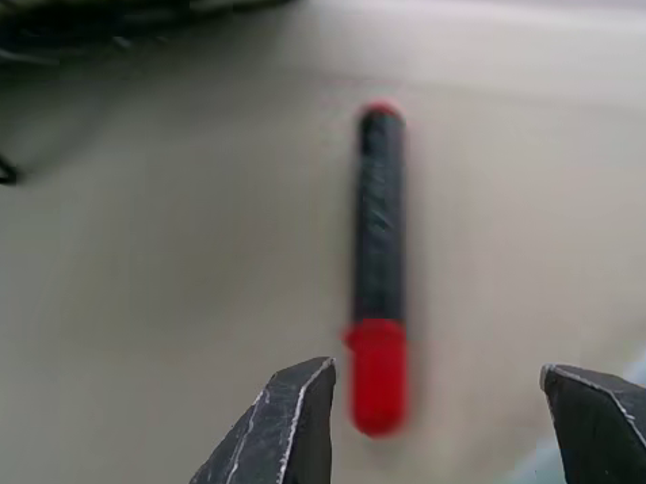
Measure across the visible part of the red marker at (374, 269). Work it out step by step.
True size ≈ 1.5 cm
Edges: (355, 270), (403, 269)
Size in pixels = √((403 − 355)² + (270 − 269)²) = 48 px
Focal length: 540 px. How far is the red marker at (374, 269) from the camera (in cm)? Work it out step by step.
Distance = focal length × true size / size in pixels = 540 × 1.5 / 48 = 16.9 cm
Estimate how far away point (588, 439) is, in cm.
8.2
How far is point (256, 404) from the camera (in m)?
0.073
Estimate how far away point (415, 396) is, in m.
0.156
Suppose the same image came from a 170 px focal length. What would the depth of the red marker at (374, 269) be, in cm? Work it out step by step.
Distance = focal length × true size / size in pixels = 170 × 1.5 / 48 = 5.3 cm
